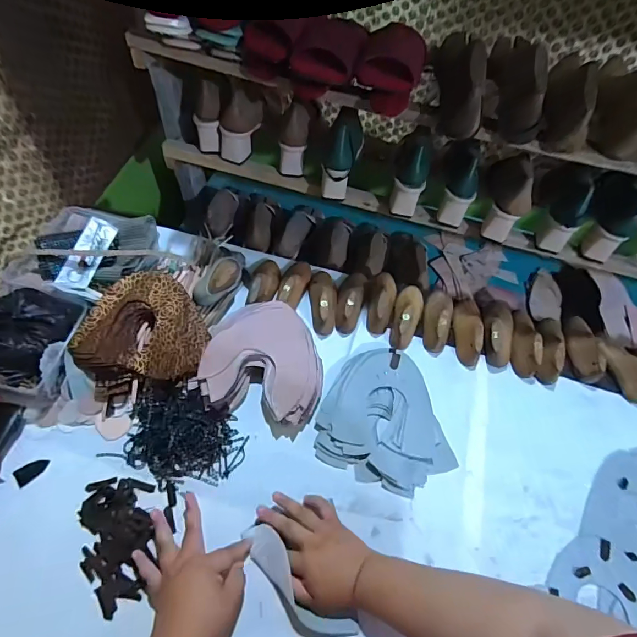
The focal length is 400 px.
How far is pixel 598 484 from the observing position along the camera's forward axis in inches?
24.51

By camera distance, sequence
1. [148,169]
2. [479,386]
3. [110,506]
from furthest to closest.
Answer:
1. [148,169]
2. [479,386]
3. [110,506]

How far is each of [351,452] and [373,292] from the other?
0.299 metres

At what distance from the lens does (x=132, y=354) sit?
2.007 feet

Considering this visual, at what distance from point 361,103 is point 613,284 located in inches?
31.34

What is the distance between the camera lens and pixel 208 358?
624 millimetres

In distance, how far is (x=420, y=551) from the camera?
55.9 centimetres

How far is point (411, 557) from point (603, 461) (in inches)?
13.74

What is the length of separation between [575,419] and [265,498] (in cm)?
52.4

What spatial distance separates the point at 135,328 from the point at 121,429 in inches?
6.10

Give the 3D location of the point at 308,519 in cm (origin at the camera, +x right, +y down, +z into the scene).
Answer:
(-1.3, 26.3, 52.8)

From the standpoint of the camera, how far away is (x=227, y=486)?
0.584m

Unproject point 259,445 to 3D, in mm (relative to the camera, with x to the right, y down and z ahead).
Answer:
(-90, 196, 619)

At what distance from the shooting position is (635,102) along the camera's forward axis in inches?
22.07

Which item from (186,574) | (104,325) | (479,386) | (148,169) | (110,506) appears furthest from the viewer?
(148,169)

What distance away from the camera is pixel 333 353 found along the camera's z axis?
71.7 cm

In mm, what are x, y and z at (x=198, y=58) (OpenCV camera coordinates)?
(-191, -414, 640)

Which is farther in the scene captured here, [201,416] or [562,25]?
[562,25]

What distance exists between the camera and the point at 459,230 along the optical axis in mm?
778

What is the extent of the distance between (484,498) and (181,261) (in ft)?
2.151

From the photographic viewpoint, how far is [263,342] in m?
0.649

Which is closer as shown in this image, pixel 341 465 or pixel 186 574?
pixel 186 574

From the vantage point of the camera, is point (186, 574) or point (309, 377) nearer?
point (186, 574)
